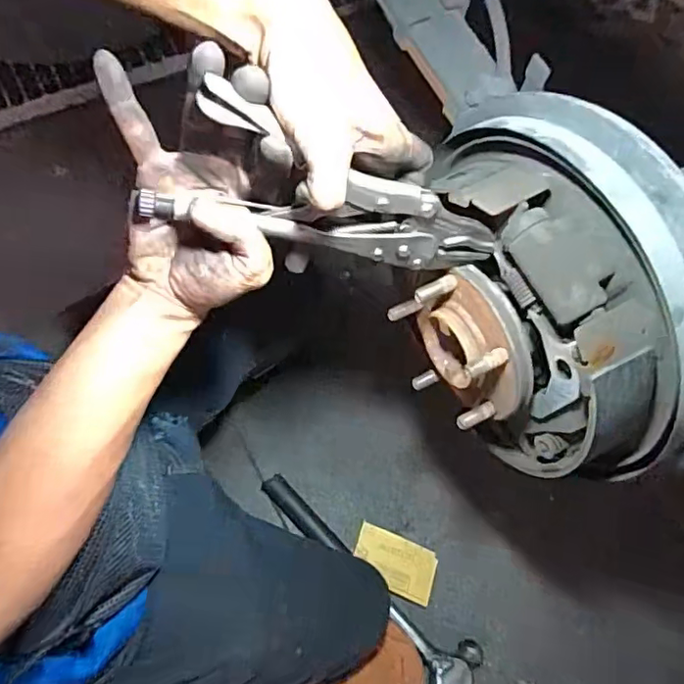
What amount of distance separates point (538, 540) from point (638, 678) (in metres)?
0.204

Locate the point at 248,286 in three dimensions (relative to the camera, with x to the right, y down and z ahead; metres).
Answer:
(-0.058, -0.032, 0.347)

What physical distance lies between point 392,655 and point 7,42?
148.6cm

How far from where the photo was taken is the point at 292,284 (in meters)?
1.006

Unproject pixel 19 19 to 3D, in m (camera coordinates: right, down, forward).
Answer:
(-0.720, -0.711, 1.289)

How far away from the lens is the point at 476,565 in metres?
0.769

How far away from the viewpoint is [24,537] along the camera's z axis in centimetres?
33.0

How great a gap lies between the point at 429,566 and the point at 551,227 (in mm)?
538

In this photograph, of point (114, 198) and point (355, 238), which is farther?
point (114, 198)

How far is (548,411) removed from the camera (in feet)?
1.381

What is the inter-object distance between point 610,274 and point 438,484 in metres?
0.522

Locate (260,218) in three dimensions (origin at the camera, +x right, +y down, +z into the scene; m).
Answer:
(-0.050, -0.074, 0.349)

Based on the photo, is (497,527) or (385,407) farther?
(385,407)

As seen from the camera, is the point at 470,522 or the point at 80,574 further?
the point at 470,522

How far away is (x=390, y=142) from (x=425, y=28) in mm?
407

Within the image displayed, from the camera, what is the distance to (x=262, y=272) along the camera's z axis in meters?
0.345

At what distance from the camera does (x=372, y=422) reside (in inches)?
34.96

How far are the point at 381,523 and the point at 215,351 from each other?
0.355 m

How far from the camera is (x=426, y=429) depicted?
884 millimetres

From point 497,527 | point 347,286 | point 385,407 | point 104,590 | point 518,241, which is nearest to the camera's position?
point 518,241

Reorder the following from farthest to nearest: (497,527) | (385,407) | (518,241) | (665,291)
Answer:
(385,407)
(497,527)
(518,241)
(665,291)

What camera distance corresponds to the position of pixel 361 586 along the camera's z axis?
0.632 m

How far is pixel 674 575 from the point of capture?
69.5 centimetres
